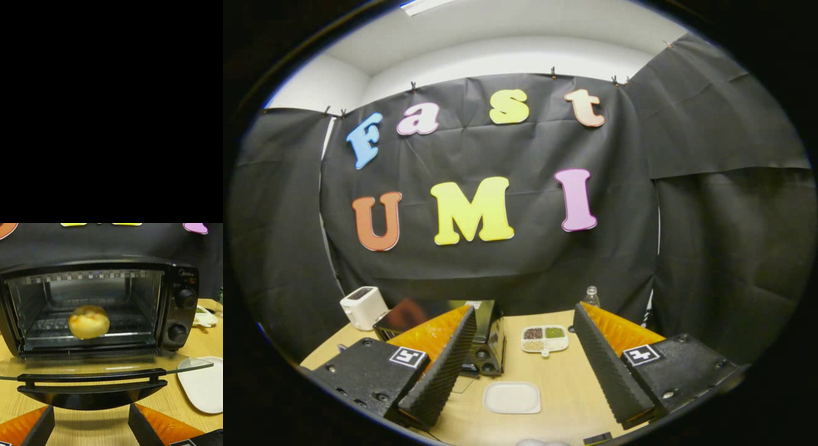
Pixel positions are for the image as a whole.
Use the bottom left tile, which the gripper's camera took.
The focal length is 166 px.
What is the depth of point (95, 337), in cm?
28.4
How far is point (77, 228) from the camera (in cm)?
48.0
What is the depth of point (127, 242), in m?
0.525
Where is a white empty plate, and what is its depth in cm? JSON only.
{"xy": [213, 384], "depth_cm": 21.8}
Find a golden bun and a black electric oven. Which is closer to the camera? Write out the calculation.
Golden bun: pixel (89, 321), depth: about 24.5 cm
Black electric oven: pixel (180, 302), depth: about 21.8 cm
Compare the depths: 21.8 < 24.5
Answer: black electric oven
